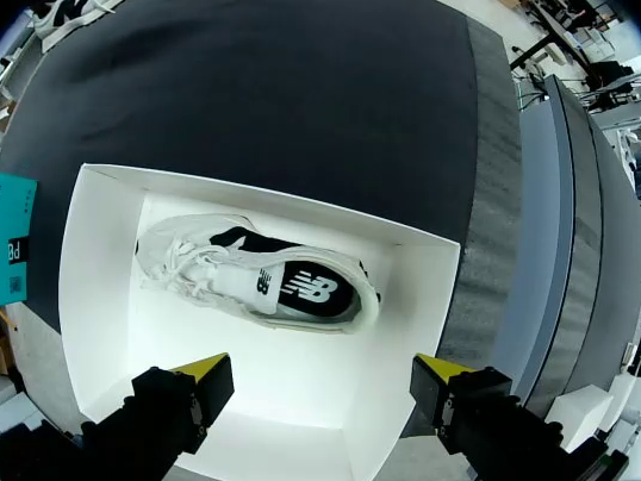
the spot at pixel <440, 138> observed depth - 0.340m.
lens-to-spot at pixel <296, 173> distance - 0.321m.
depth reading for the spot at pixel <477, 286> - 0.342m.
